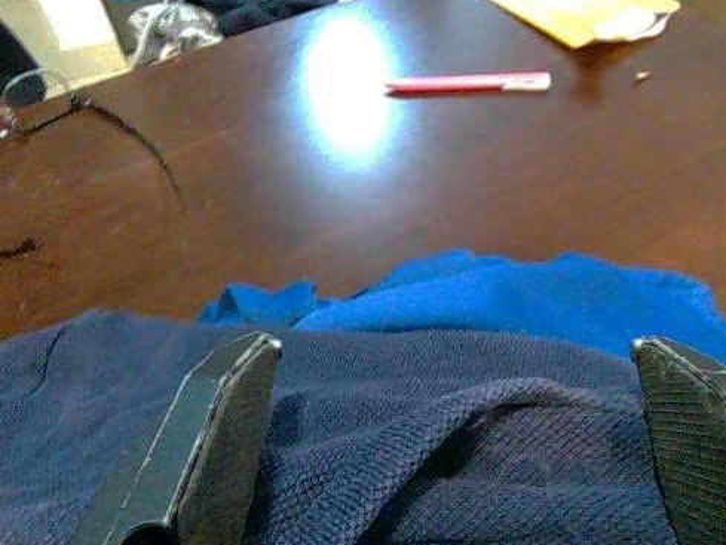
[request] Is it pixel 400,425 or pixel 259,156 that's farther from the camera?
[reply] Pixel 259,156.
[request] Looking at this photo, is pixel 76,536 farther from the camera than pixel 673,66?
[reply] No.
[request] Give the 3D distance separating pixel 400,425 and pixel 599,51. Use metres.
[reply] About 0.463 metres.
[request] Camera-to-pixel 131,170 range in metres?
[reply] About 0.433 metres.
[request] Q: distance between pixel 131,170 and pixel 259,156 in metres?
[reply] About 0.089 metres.
